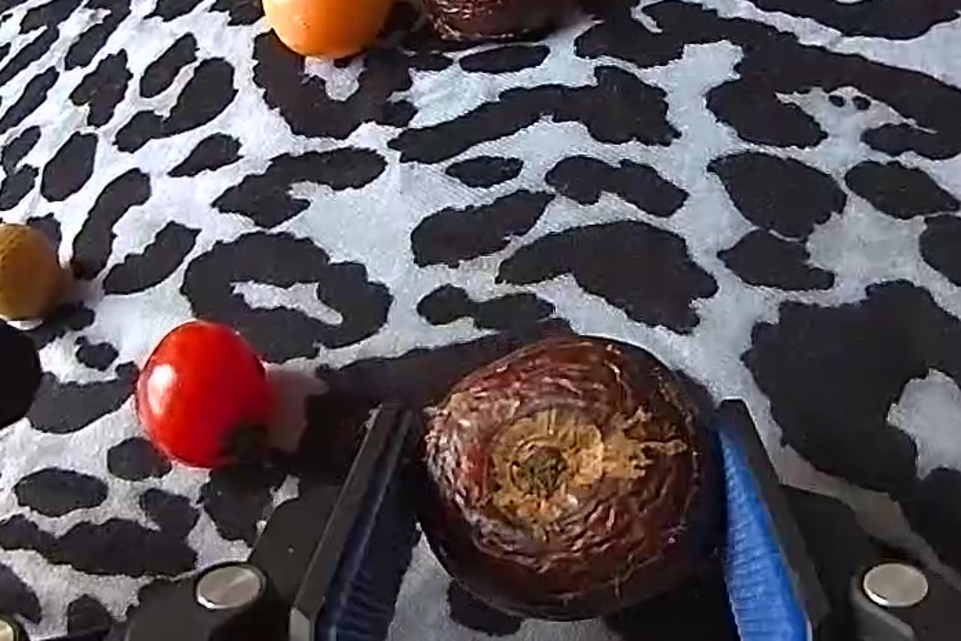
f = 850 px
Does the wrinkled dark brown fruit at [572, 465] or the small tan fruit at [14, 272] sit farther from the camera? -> small tan fruit
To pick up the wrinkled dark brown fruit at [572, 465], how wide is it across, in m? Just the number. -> 0.039
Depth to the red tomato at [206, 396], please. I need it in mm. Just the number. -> 150
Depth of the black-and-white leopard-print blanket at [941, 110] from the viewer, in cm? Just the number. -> 17.7
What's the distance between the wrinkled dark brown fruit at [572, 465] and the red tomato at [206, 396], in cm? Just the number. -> 8.3
